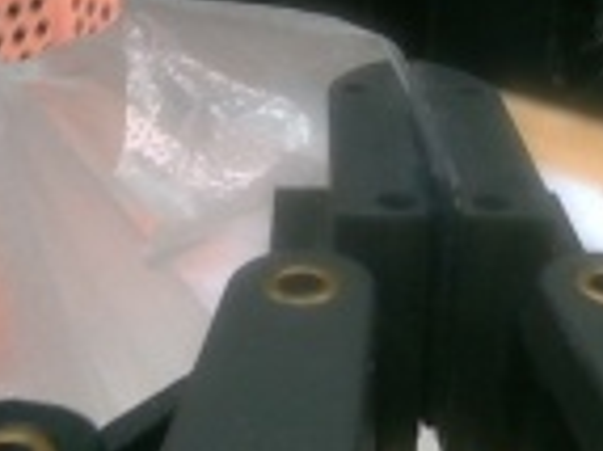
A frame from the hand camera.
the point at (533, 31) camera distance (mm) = 1702
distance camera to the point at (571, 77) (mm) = 1948
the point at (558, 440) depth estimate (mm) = 75
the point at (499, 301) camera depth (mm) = 81
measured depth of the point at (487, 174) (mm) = 85
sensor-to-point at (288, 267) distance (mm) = 75
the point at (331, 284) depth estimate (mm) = 73
